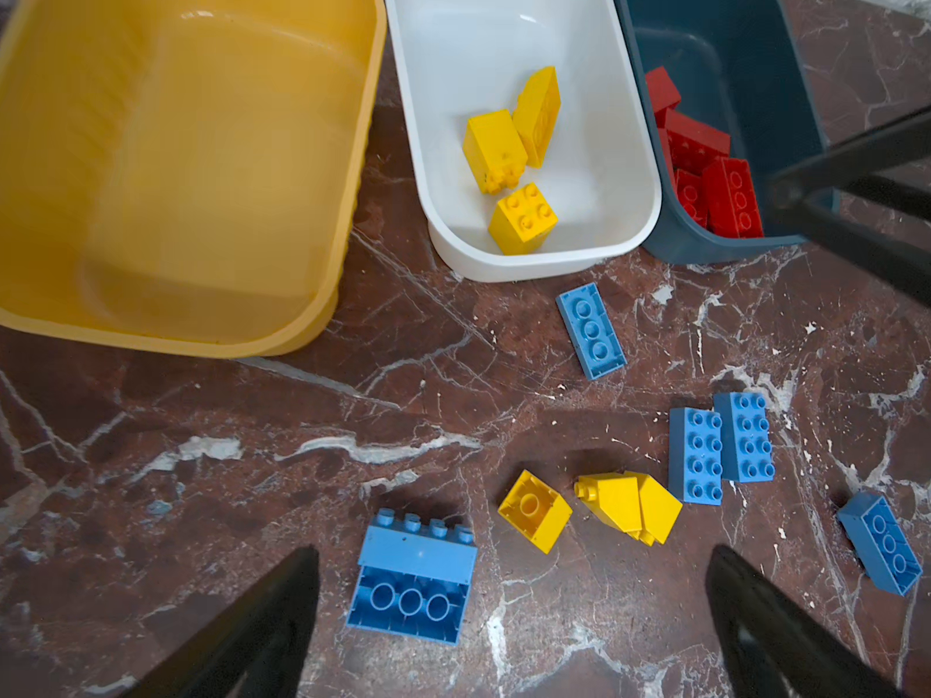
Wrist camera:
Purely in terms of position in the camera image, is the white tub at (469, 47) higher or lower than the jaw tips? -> higher
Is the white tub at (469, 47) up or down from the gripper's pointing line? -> up
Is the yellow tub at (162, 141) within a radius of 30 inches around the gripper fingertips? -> yes
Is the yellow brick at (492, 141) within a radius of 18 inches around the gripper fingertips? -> yes
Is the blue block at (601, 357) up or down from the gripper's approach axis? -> down
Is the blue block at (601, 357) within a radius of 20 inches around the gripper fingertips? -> yes
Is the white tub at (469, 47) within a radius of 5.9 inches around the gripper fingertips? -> no
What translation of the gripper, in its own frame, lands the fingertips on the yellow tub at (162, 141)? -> left: 8.7 inches, then up: 3.4 inches, then forward: 8.7 inches
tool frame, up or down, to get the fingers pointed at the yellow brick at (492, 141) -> up
